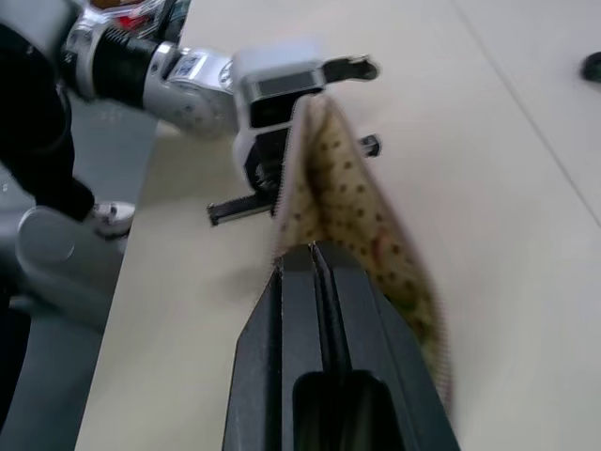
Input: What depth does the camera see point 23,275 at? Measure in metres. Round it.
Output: Depth: 0.38 metres.
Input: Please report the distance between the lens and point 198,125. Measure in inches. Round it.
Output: The camera is 12 inches from point 198,125.
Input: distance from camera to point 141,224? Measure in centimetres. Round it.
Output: 29 centimetres.
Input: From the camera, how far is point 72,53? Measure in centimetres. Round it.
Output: Its depth is about 27 centimetres.
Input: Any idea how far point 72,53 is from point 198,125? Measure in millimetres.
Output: Close to 103 millimetres.
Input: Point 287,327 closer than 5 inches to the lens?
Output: Yes
